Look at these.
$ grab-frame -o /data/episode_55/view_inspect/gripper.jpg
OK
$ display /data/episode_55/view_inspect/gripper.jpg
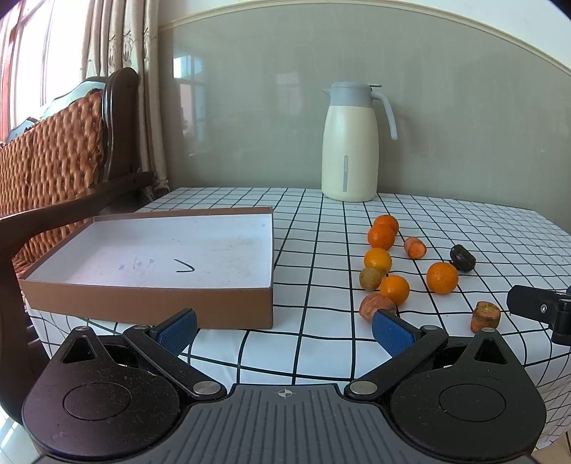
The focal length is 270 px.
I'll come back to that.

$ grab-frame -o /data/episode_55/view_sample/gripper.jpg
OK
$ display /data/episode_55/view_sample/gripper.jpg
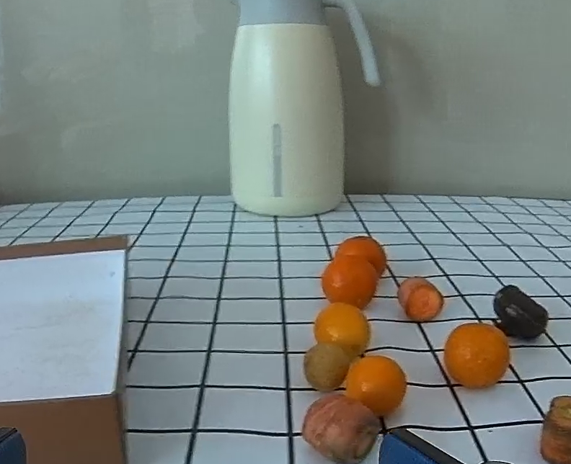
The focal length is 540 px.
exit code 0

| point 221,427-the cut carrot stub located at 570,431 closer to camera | the cut carrot stub located at 570,431 |
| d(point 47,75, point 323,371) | 61.0 cm |
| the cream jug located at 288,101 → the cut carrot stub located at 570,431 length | 44.4 cm |
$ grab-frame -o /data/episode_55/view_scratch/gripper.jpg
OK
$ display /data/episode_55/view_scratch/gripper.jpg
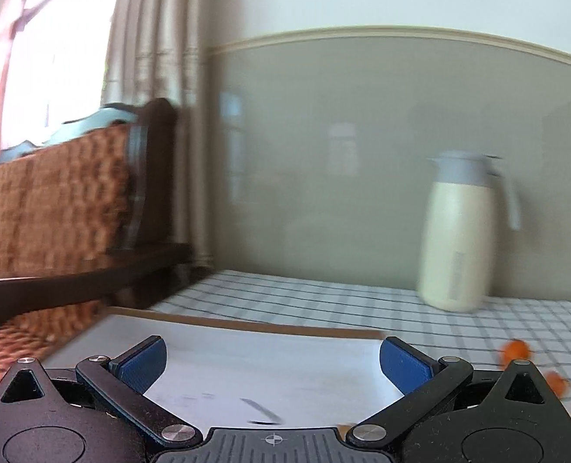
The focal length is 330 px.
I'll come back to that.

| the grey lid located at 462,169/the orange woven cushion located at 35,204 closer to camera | the grey lid |
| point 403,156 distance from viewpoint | 62.9 cm |
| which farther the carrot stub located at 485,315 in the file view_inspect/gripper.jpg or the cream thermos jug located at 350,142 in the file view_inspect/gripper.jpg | the cream thermos jug |
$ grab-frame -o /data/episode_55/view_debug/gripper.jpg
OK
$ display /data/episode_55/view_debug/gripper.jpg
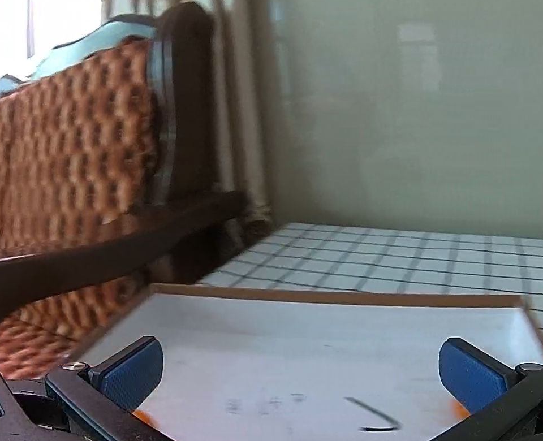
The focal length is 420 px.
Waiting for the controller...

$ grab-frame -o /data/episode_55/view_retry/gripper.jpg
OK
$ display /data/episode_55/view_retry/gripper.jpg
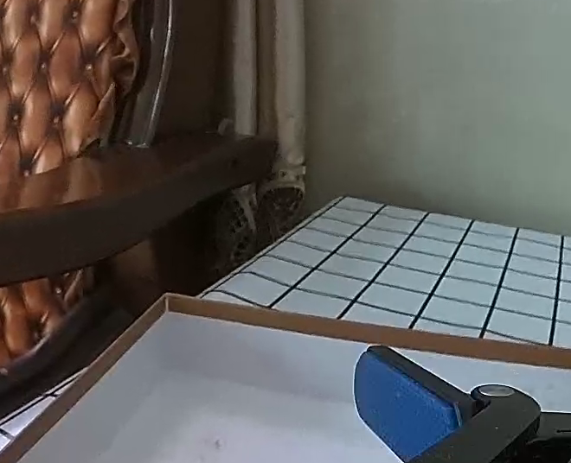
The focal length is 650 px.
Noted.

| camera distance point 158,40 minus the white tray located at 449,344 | 25.9 cm |
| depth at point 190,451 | 28.6 cm |
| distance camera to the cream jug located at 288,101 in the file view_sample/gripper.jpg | 57.4 cm |
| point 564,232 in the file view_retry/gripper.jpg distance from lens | 63.4 cm |
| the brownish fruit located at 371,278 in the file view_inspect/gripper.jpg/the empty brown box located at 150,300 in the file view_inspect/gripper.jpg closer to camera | the empty brown box |
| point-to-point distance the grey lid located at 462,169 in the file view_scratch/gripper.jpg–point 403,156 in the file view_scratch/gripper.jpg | 16.3 cm |
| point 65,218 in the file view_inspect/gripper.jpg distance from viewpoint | 40.8 cm |
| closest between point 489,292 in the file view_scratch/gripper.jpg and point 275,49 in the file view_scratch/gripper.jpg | point 489,292 in the file view_scratch/gripper.jpg |
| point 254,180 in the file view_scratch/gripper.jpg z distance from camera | 73.6 cm |
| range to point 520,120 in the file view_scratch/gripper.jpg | 53.3 cm |
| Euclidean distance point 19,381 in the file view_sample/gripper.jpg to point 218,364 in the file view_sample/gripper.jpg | 12.1 cm |
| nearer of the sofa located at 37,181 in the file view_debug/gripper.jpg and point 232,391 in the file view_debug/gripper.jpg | point 232,391 in the file view_debug/gripper.jpg |
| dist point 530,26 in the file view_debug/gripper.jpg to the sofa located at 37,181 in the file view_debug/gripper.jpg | 93.8 cm |
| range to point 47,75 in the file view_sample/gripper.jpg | 68.3 cm |
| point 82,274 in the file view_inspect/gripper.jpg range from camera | 31.0 cm |
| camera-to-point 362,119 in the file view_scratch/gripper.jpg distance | 64.7 cm |
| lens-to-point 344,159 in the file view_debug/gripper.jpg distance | 70.7 cm |
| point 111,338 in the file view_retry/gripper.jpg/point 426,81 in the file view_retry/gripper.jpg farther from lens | point 426,81 in the file view_retry/gripper.jpg |
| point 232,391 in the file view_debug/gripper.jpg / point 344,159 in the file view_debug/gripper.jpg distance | 49.4 cm |
